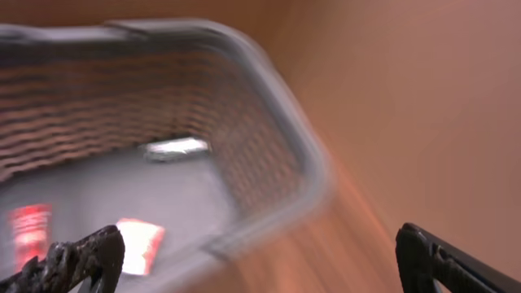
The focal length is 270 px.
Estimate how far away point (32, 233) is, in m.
0.39
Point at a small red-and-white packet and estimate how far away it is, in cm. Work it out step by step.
Location: (142, 233)
Edge pixels: (127, 272), (142, 221)
Apparent span = sqrt((142 - 127)^2 + (272 - 221)^2) = 53 px
Real span: about 8.0 cm
Depth = focal length * real span / apparent span = 270 * 8.0 / 53 = 40.8 cm
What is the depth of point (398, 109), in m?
0.56
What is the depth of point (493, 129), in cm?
43.2
